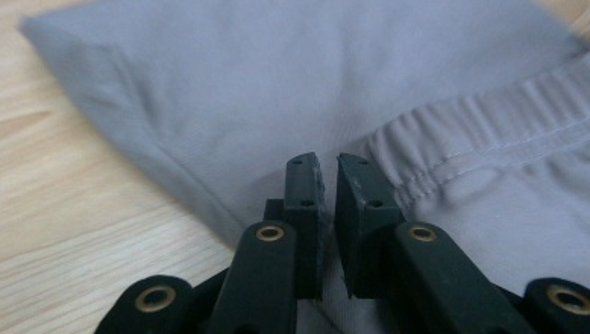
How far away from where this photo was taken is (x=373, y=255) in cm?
7.6

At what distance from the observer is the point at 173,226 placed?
12.2 centimetres

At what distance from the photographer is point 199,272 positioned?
0.115 meters

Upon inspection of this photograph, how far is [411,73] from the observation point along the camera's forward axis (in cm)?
14.8

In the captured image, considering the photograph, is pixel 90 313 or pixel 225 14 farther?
pixel 225 14

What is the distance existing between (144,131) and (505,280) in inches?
4.84

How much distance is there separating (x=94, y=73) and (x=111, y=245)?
2.60 inches

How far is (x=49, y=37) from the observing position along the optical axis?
148mm

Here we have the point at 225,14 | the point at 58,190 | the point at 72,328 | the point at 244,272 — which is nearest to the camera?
the point at 244,272

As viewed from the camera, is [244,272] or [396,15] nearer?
[244,272]

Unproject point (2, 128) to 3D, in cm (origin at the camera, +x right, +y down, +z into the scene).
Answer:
(-12.6, -1.7, 14.1)

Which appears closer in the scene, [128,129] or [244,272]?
[244,272]

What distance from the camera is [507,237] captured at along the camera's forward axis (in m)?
0.095

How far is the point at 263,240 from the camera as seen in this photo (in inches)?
2.70

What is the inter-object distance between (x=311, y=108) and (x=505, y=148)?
0.232 ft

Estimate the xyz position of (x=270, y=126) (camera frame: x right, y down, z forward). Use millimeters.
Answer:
(-9, -15, 124)

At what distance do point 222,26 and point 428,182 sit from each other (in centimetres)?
11.3

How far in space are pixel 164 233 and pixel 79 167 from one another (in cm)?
4.7

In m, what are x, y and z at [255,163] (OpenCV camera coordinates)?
(-0.014, -0.001, 0.115)

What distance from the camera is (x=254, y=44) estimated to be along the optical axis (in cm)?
14.8

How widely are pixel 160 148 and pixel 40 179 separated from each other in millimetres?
59

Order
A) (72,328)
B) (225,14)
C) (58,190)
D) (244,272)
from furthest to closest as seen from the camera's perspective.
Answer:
1. (225,14)
2. (58,190)
3. (72,328)
4. (244,272)

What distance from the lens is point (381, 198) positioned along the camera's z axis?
0.253 ft
